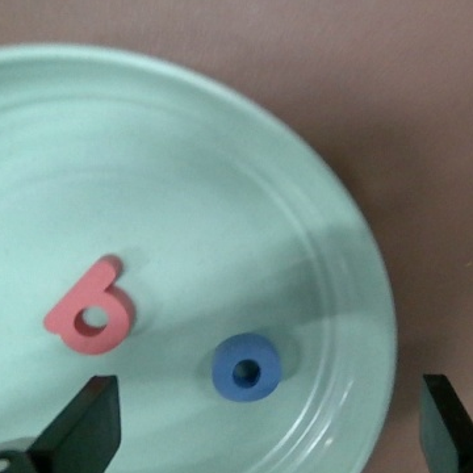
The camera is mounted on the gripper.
Estimate the gripper-frame move that brings the fingertips to the green plate at (34, 160). Answer in centimeters. Format: JSON Use signs: + is left and down and forward.
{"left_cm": 7.6, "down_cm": -7.3, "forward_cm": 0.5}
